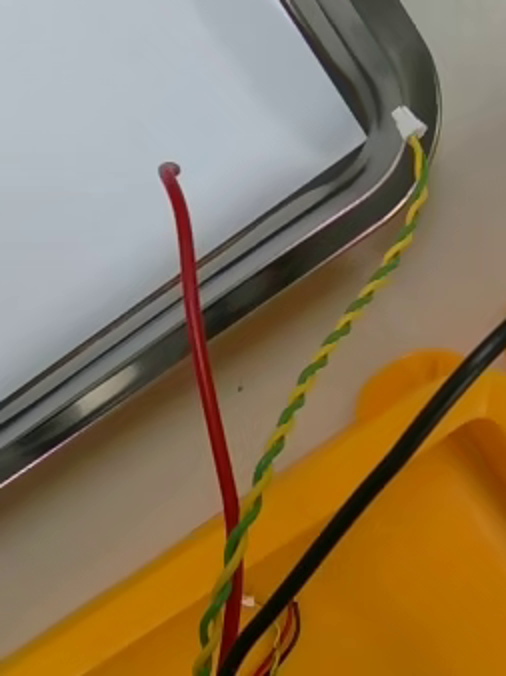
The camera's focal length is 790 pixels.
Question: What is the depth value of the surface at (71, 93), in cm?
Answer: 27.4

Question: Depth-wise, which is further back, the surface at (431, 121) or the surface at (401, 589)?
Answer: surface at (401, 589)

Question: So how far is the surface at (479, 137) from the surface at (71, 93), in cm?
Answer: 14.0

